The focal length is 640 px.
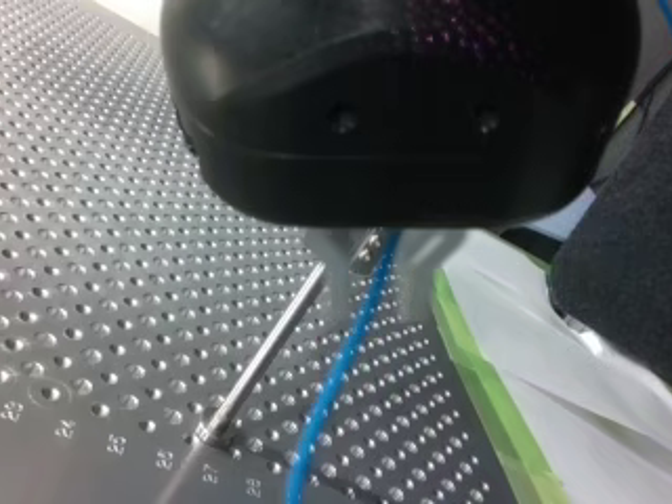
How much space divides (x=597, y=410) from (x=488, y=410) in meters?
0.188

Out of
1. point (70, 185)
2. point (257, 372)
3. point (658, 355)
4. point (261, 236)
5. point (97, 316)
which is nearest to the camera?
point (257, 372)

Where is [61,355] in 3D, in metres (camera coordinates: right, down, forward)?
(-0.116, 0.044, 0.269)

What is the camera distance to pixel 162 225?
41.1cm

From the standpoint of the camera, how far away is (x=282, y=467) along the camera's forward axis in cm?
28.7

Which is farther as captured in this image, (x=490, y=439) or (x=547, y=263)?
(x=547, y=263)

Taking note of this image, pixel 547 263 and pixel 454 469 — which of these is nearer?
pixel 454 469

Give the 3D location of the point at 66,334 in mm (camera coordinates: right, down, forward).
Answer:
(-119, 37, 281)

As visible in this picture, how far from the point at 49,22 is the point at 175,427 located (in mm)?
503

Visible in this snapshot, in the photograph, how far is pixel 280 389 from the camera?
333 mm

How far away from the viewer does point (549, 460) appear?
437mm

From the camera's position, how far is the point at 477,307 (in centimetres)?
63.7

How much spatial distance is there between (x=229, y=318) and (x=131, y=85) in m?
0.332

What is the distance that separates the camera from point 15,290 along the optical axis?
28.7cm

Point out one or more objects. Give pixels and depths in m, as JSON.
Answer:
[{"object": "slim upright metal post", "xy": [267, 351], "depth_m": 0.261}, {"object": "perforated metal worktop", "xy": [36, 211], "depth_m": 0.347}]

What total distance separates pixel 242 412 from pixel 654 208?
713mm

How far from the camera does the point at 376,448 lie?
13.31 inches

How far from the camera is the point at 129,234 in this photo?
383 mm
